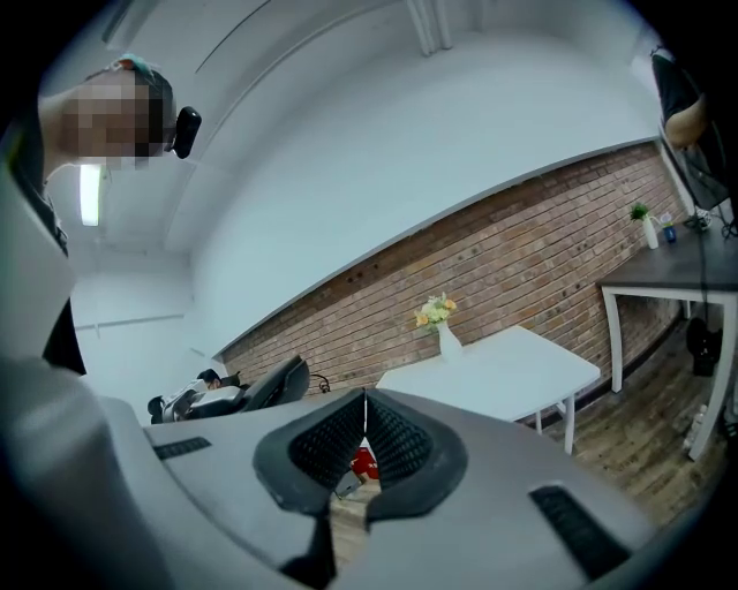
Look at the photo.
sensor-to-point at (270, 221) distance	44.9 in
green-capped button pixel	not in frame
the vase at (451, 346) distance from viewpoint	28.4 in
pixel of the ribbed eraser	can't see any ribbed eraser
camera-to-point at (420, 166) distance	28.8 in
